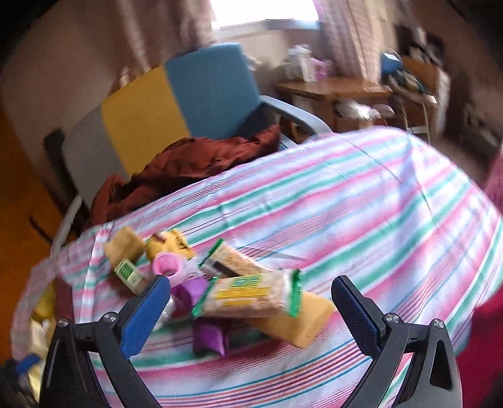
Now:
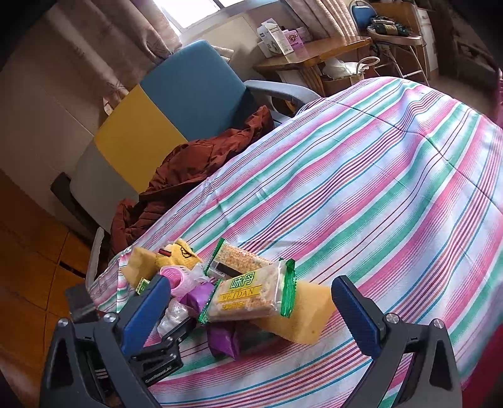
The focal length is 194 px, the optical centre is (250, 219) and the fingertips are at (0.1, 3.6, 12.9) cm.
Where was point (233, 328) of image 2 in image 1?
[228, 326]
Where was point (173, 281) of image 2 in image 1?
[166, 268]
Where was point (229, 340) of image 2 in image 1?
[220, 338]
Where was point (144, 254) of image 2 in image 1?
[133, 235]
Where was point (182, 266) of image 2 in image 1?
[179, 256]
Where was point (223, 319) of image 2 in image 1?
[219, 315]
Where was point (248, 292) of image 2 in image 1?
[253, 292]
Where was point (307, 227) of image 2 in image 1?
[305, 246]
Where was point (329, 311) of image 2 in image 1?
[324, 320]
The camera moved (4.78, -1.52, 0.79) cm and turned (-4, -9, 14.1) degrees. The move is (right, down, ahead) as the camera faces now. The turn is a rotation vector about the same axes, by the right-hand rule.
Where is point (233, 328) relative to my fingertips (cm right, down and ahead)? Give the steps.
Same point in image 1: (228, 326)
Lens distortion: significant, but it mostly cancels in the depth
With the camera's turn undone = (228, 326) rotated by (4, 9, -14.1) degrees = (283, 308)
Shift in x = 283 - 233 = 50 px
Pixels from centre = 283 - 250 = 33 px
Depth = (focal length * move right - pixels from centre * move ahead) / shift = (194 * 4.78 - 33 * 0.79) / 50 = (927.32 - 26.07) / 50 = 901.25 / 50 = 18.0 cm
Right of the camera: about -1.8 cm
Down from the camera: about 11.5 cm
From the fingertips = (right, down, depth) - fingertips = (-1.8, 11.5, 18.0) - (0.1, 3.6, 12.9) = (-1.9, 7.9, 5.1) cm
Between the fingers? no
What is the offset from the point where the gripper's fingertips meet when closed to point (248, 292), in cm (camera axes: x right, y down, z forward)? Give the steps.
Same point in image 1: (253, 292)
Lens distortion: small
With the camera's turn undone = (253, 292) rotated by (4, 9, -14.1) degrees = (299, 272)
Shift in x = 299 - 248 = 51 px
Pixels from centre = 299 - 250 = 49 px
Depth = (focal length * move right - pixels from centre * move ahead) / shift = (194 * 4.78 - 49 * 0.79) / 51 = (927.32 - 38.71) / 51 = 888.61 / 51 = 17.4 cm
Right of the camera: about -0.2 cm
Down from the camera: about 6.9 cm
From the fingertips = (right, down, depth) - fingertips = (-0.2, 6.9, 17.4) - (0.1, 3.6, 12.9) = (-0.3, 3.3, 4.5) cm
Between the fingers? no
